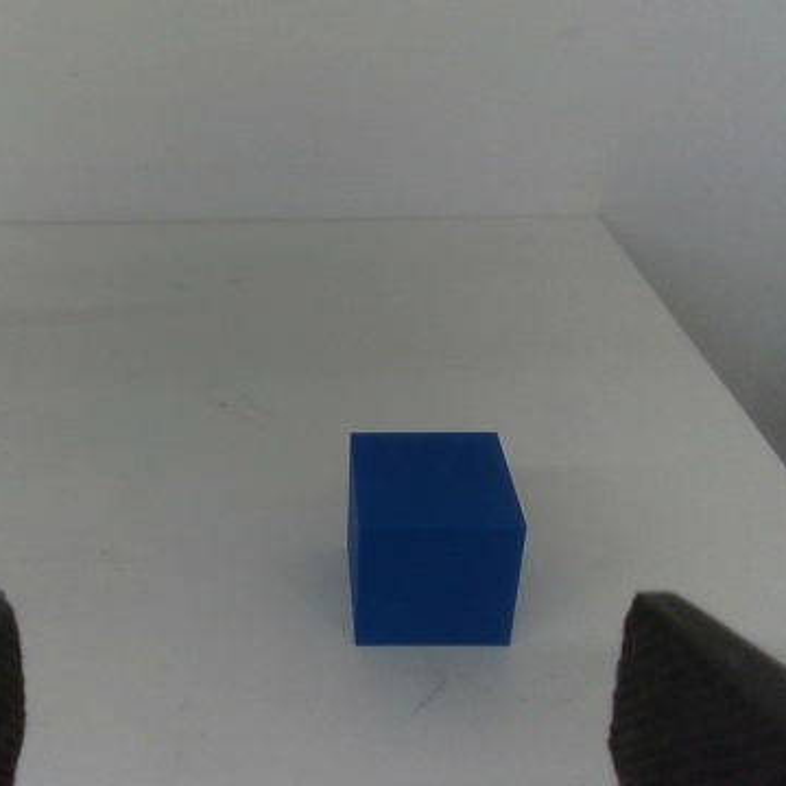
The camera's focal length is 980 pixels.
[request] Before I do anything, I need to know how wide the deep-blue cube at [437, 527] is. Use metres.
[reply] 0.052 metres
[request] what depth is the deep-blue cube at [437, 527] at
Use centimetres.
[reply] 29.4 centimetres
